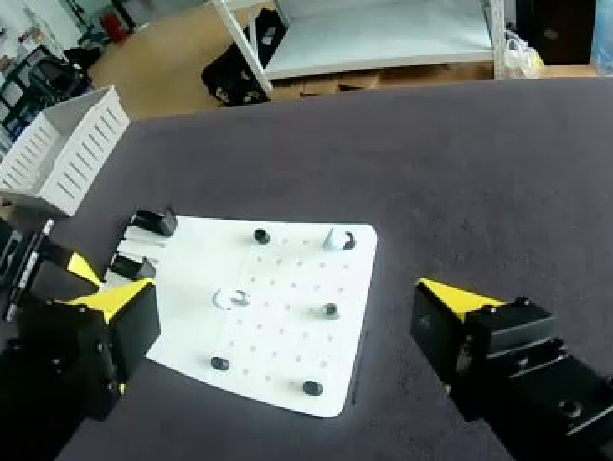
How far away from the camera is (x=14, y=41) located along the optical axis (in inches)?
108.98

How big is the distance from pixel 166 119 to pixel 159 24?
380.3cm

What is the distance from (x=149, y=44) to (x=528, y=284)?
3851 mm

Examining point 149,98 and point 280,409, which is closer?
point 280,409

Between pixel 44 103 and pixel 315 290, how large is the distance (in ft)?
10.12

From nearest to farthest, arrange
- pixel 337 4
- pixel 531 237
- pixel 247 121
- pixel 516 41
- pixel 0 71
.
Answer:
1. pixel 531 237
2. pixel 247 121
3. pixel 516 41
4. pixel 337 4
5. pixel 0 71

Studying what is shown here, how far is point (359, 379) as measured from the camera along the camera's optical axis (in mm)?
242

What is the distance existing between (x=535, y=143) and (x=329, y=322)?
0.24 metres

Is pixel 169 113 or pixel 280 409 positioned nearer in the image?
pixel 280 409

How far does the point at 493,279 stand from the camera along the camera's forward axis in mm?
240

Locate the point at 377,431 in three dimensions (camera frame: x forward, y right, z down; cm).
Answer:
(21.8, 4.9, 14.4)

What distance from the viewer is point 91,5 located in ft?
10.68

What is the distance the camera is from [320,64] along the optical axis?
149.2cm

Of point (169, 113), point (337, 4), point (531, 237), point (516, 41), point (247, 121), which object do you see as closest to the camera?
point (531, 237)

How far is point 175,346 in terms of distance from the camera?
0.30m

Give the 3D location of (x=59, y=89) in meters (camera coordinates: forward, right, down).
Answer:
(2.087, -1.920, -0.993)

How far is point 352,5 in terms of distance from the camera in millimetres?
1600

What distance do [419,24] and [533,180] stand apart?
1.48 meters

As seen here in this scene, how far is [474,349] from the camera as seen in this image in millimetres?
74

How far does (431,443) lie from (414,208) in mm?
192

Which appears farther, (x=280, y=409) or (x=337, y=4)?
(x=337, y=4)

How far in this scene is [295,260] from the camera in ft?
1.00

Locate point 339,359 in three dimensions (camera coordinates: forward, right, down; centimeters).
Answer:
(25.0, 2.4, 9.6)
